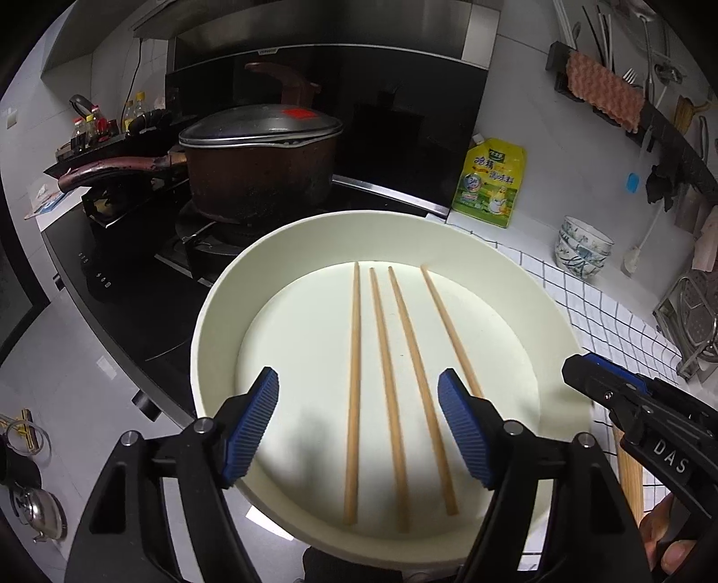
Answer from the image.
1. Which is nearer to the camera, would you say: point x=416, y=406 or the lidded brown pot at x=260, y=166?
Point x=416, y=406
2. At which pixel can you see the yellow seasoning pouch, and how far away, in centimeters?
x=492, y=180, 46 centimetres
